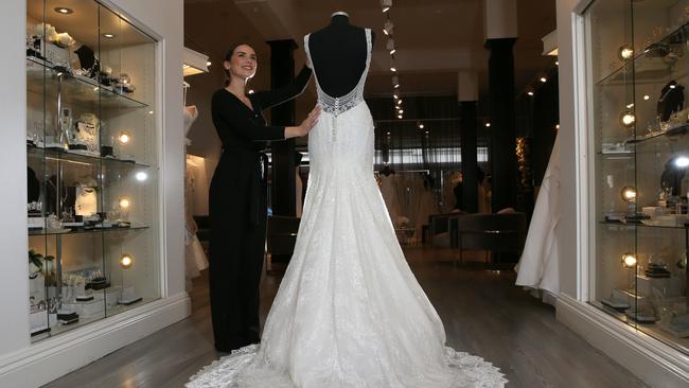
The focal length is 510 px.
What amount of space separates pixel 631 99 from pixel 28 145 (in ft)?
10.5

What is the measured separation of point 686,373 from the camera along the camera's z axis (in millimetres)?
2039

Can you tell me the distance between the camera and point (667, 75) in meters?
2.54

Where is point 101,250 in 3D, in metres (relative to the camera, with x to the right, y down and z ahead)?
(-1.57, 0.37, 3.31)

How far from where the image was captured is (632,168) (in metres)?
2.88

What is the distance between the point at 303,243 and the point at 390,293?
0.46m

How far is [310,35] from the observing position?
2.45 meters

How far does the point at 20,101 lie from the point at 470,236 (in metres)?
6.02

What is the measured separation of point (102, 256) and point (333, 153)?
1.85 metres

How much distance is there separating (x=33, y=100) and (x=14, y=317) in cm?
106

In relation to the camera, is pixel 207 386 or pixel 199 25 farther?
pixel 199 25

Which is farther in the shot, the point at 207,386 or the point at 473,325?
the point at 473,325

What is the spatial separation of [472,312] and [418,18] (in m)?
6.11

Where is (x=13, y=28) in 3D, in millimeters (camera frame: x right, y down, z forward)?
(-1503, -753, 2322)

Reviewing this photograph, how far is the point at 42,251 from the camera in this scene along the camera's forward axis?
8.71 feet

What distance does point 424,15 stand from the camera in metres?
8.59

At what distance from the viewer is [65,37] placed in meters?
2.95

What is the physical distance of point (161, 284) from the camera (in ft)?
12.2

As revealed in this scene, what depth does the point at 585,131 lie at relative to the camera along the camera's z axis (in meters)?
3.32

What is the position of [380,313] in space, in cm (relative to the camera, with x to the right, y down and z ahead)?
(15, 52, 221)

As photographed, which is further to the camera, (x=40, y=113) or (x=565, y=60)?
(x=565, y=60)

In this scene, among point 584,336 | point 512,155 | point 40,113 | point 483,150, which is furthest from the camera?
point 483,150

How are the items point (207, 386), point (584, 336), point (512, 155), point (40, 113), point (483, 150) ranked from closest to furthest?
point (207, 386) → point (40, 113) → point (584, 336) → point (512, 155) → point (483, 150)
